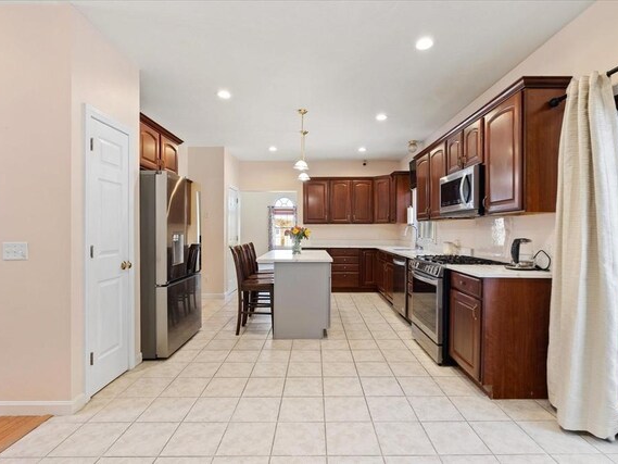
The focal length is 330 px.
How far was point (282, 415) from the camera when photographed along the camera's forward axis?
2195mm

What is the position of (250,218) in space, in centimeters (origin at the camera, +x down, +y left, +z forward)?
(-36, 163, 938)

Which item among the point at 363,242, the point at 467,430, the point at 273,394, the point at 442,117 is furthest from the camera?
the point at 363,242

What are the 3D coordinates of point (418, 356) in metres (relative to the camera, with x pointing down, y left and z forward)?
(1.21, -1.07, 3.21)

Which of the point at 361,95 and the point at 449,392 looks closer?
the point at 449,392

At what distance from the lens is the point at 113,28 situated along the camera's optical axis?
8.34ft

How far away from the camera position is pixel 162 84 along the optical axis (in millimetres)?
3476

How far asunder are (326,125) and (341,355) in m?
3.10

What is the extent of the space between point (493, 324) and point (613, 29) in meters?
2.01

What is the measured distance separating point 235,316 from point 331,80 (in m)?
3.35

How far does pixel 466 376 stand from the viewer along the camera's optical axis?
2.74m

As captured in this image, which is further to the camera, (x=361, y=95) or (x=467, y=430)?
(x=361, y=95)

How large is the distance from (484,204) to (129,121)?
3.20 m

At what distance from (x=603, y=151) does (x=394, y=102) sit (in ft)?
7.83

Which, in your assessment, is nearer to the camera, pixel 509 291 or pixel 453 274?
pixel 509 291

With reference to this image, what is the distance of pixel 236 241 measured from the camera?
687 centimetres

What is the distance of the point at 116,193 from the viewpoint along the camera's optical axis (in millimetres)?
2759

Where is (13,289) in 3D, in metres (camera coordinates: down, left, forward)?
(0.38, 1.95, 2.27)

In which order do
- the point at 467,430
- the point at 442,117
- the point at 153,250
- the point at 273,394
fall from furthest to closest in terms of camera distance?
the point at 442,117
the point at 153,250
the point at 273,394
the point at 467,430

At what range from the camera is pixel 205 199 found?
5957 mm

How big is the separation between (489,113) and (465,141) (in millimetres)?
452

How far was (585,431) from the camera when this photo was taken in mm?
1974

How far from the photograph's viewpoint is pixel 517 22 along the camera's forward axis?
2.35m
